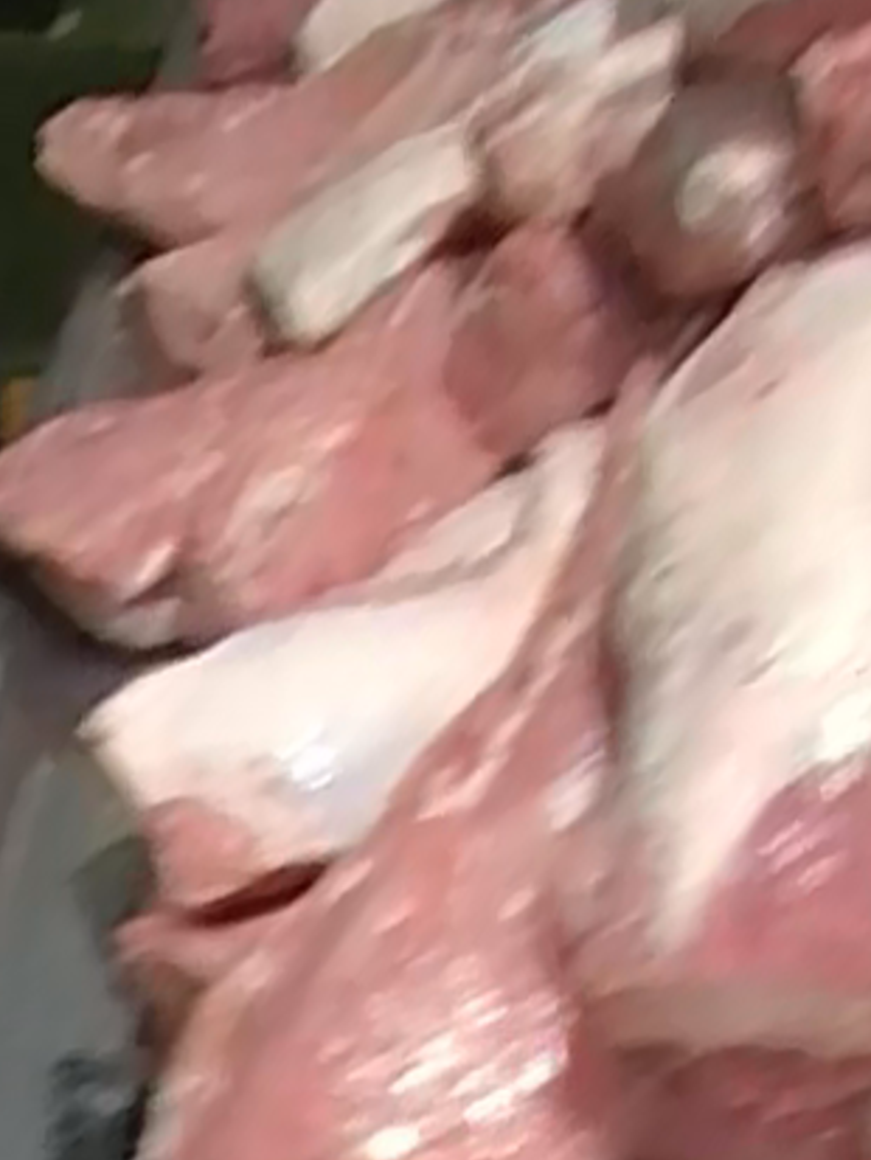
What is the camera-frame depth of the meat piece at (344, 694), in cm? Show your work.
Edge pixels: (85, 741), (606, 439)
Physical span parallel to the image plane ≈ 23.4 cm
Span in the image = √((606 - 85)² + (741 - 439)²) = 602 px
Focal length ≈ 2120 px
Depth = focal length · physical span / span in the image = 2120 · 23.4 / 602 = 82.4 cm
